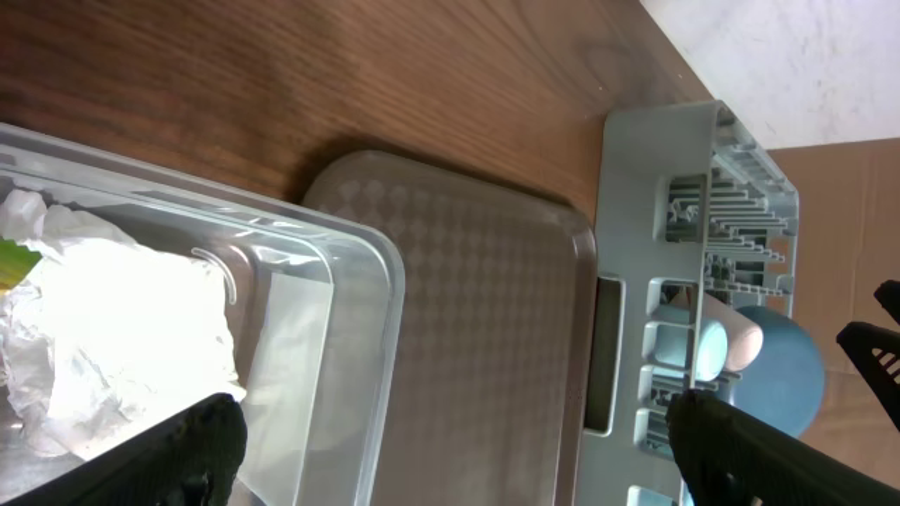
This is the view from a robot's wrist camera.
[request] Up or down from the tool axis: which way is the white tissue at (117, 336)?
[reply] You'd move down.
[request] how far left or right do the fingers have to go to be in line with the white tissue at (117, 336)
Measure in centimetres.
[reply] Looks like 11.6 centimetres left.
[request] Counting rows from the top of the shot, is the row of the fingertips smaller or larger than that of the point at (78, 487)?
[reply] The row number is smaller for the fingertips.
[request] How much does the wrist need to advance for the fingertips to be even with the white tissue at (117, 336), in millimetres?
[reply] About 58 millimetres along the axis.
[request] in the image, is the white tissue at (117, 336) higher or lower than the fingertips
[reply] The white tissue at (117, 336) is higher in the image.
